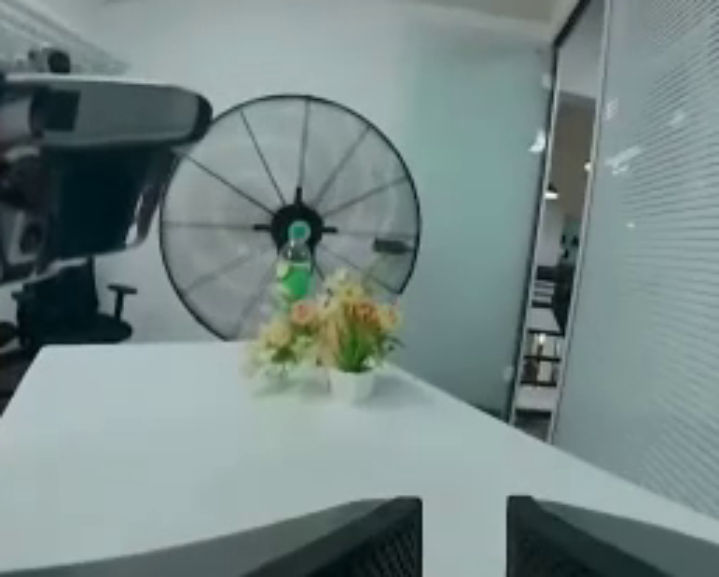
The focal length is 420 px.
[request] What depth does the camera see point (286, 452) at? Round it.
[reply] roughly 19 in
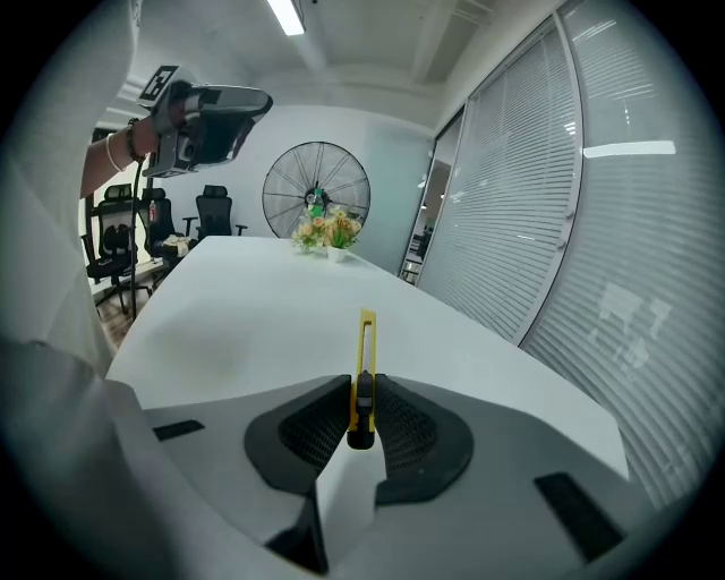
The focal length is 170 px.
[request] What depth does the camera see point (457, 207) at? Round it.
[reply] roughly 42 in
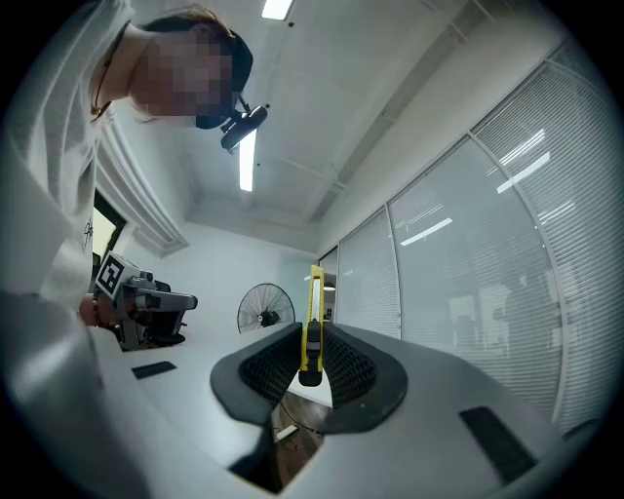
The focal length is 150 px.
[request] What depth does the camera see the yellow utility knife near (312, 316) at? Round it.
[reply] roughly 4 in
